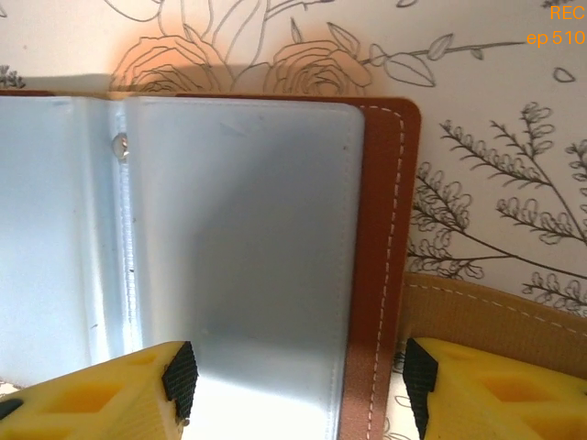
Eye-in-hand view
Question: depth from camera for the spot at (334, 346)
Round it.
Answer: 9 cm or so.

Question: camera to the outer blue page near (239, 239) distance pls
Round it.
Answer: The camera is 9 cm from the outer blue page near (239, 239).

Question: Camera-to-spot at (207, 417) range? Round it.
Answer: 10 cm, roughly.

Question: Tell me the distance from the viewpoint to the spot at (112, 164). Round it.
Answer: Close to 10 cm.

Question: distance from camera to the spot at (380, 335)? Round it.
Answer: 9 cm, roughly.

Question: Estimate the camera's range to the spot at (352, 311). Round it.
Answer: Roughly 9 cm from the viewpoint.

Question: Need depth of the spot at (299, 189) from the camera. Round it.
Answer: It's 8 cm away.

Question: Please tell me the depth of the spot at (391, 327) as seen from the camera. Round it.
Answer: I'd estimate 9 cm.

